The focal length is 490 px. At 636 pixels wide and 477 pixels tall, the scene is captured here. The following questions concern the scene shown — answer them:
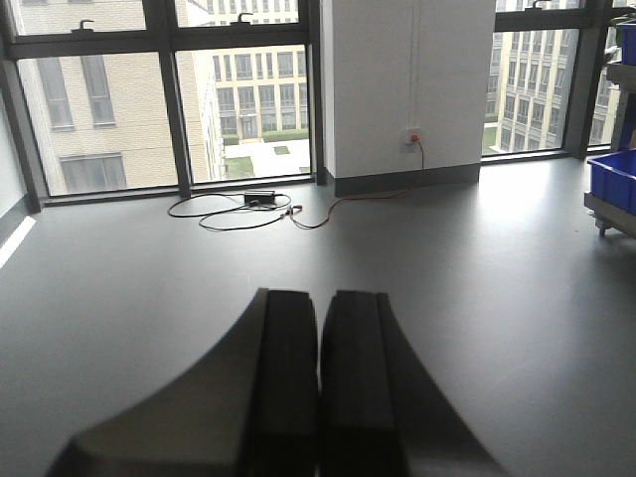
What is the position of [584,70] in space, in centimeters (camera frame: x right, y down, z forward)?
(168.5, -89.3, 304.7)

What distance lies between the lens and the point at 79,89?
271.5 centimetres

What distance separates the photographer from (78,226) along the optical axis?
8.301 feet

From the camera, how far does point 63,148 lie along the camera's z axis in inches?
109.93

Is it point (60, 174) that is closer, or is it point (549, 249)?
point (549, 249)

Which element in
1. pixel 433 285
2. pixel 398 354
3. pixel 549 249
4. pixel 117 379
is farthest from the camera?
pixel 549 249

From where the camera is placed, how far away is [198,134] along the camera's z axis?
2890mm

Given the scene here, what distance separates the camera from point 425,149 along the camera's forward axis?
109.08 inches

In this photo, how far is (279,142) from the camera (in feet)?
9.789

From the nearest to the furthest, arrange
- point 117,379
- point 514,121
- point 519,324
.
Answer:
point 117,379 → point 519,324 → point 514,121

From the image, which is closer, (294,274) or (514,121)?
(294,274)

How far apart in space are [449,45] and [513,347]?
67.82 inches

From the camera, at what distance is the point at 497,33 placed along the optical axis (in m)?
2.934

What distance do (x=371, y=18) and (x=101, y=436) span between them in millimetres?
2669

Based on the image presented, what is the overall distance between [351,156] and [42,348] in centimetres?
173.7

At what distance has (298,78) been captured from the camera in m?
2.880

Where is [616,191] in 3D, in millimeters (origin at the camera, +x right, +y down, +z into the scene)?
(1188, -93, 1925)

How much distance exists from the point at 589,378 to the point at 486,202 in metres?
1.344

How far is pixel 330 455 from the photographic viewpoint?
0.080m

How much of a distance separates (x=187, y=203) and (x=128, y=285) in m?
0.912

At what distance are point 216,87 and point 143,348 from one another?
170.8 cm

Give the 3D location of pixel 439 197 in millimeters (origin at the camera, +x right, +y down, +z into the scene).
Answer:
(709, -99, 2684)

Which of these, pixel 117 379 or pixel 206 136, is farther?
pixel 206 136
